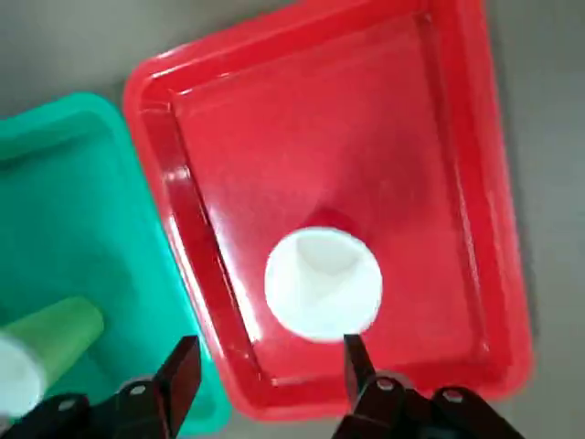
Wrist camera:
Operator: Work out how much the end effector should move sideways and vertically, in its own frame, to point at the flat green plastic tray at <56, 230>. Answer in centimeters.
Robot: 23.4 centimeters to the left, 2.2 centimeters up
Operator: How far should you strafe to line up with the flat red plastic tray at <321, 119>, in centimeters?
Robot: 3.0 centimeters to the right
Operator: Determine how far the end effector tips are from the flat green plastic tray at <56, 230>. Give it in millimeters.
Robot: roughly 312 millimeters
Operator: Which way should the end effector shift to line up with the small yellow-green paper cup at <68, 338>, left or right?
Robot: left
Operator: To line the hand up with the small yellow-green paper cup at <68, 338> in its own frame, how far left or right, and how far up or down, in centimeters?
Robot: 19.7 centimeters to the left, 7.1 centimeters down
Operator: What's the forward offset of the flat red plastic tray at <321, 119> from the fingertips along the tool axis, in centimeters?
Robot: roughly 14.8 centimeters
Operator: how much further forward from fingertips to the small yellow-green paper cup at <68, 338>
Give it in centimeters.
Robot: roughly 15.5 centimeters
